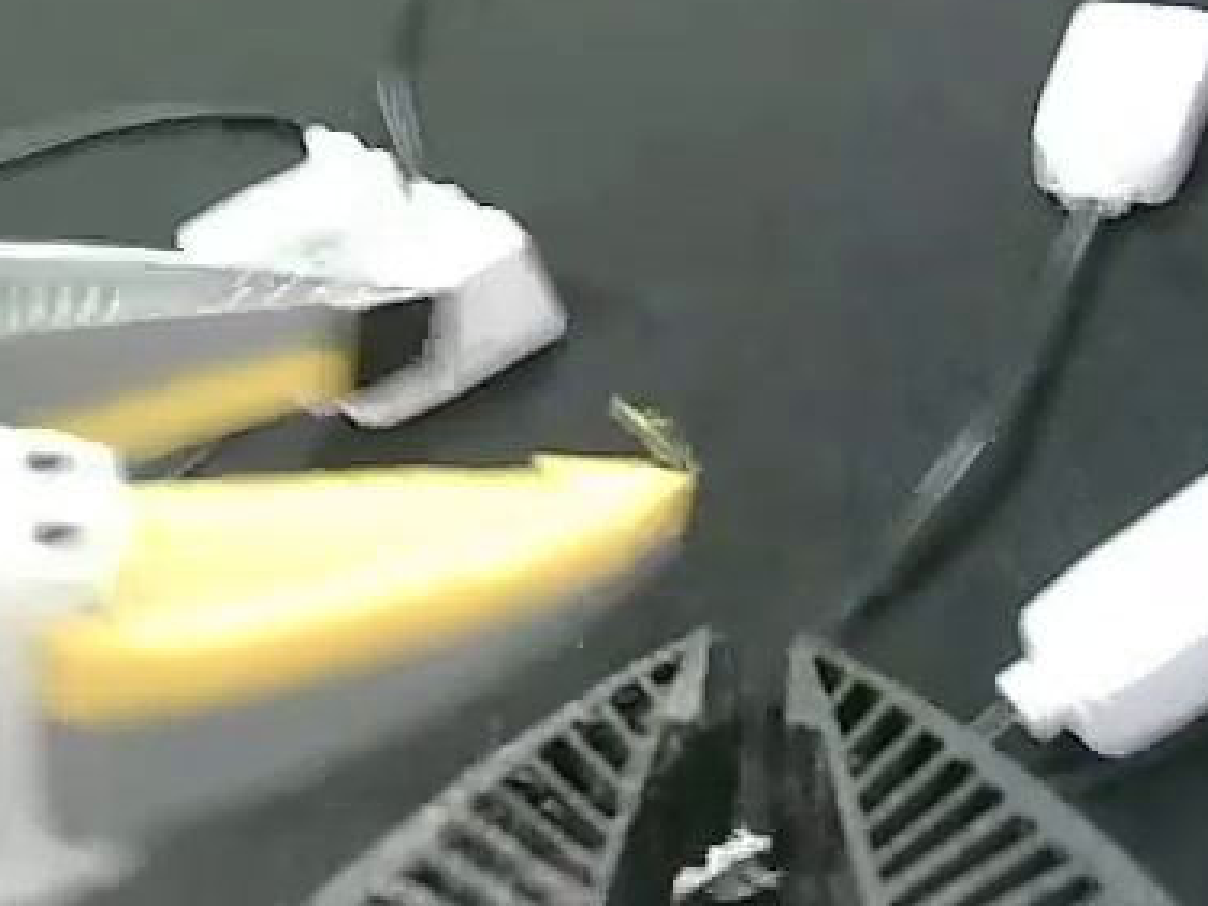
width of the white plug at (1132, 85)? Tell me briefly.
Answer:
The true width of the white plug at (1132, 85) is 3.4 cm.
